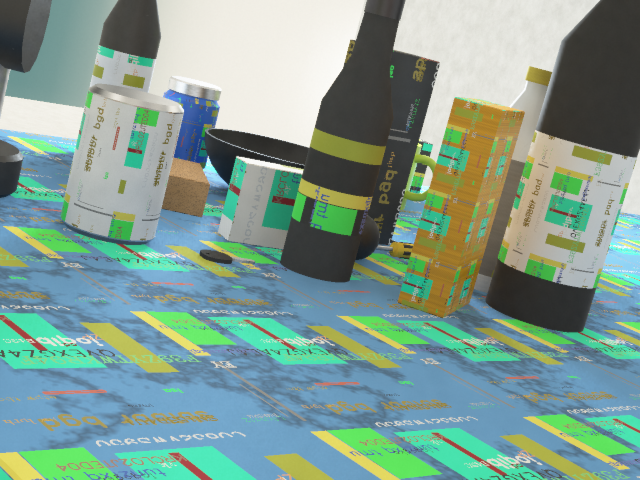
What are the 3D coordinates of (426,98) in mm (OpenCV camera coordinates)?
(104, -138, 1152)

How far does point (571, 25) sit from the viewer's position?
478.3 centimetres

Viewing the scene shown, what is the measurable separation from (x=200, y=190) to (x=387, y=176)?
0.193 meters

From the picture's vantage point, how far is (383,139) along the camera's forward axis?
945mm

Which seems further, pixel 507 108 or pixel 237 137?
pixel 237 137

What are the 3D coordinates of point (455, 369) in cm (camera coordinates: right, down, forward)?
(9.1, 8.7, 79.5)

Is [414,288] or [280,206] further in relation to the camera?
[280,206]

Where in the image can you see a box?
[259,203]

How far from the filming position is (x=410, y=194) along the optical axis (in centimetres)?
142.6

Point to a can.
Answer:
[121,164]

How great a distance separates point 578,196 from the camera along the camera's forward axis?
38.23 inches

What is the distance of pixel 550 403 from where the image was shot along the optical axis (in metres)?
0.774

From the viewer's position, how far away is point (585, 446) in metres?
0.703

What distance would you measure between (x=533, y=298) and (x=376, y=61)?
0.783 ft

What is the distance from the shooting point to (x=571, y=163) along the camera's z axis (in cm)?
96.9

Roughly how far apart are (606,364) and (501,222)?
0.190 meters

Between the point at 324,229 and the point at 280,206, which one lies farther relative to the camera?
the point at 280,206

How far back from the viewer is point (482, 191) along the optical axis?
921mm

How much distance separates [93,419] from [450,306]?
1.462 ft
